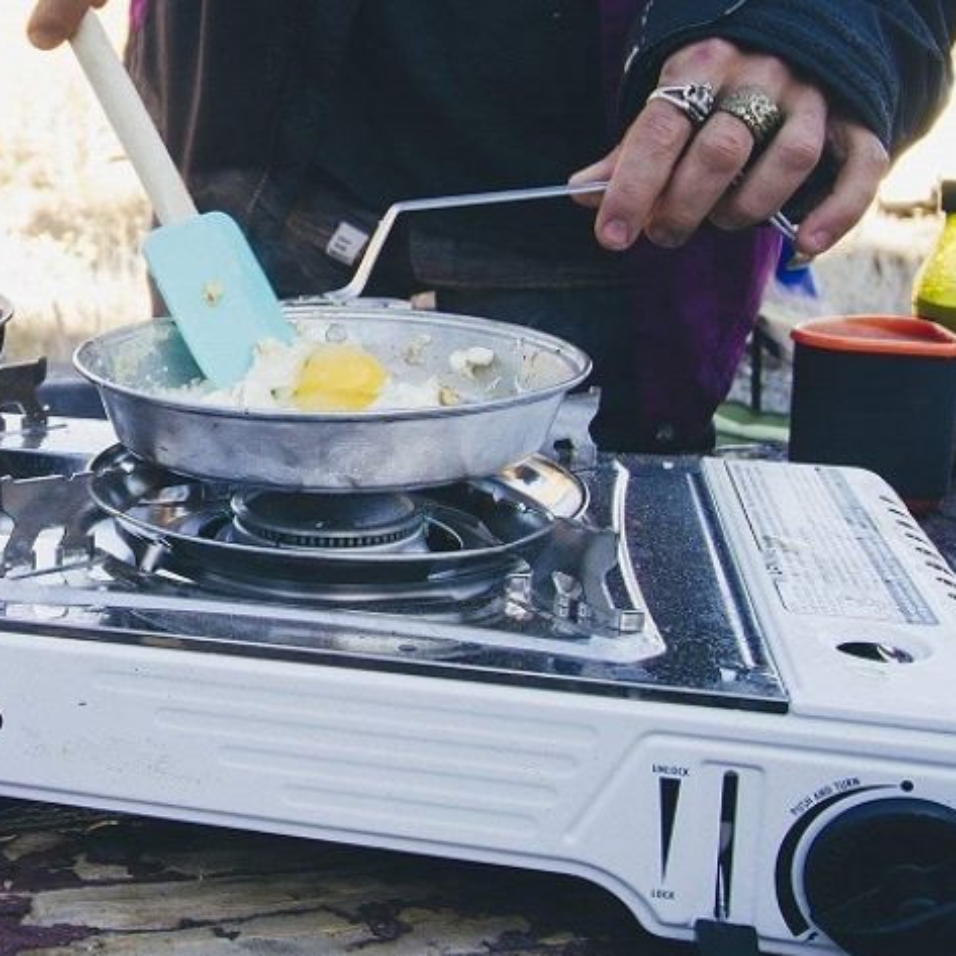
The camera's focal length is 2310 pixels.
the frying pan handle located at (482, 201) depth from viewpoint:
37 inches
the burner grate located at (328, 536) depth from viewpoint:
34 inches
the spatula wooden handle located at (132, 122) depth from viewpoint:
40 inches
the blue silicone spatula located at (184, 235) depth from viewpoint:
38 inches
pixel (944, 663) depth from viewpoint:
31 inches
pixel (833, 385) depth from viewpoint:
46 inches
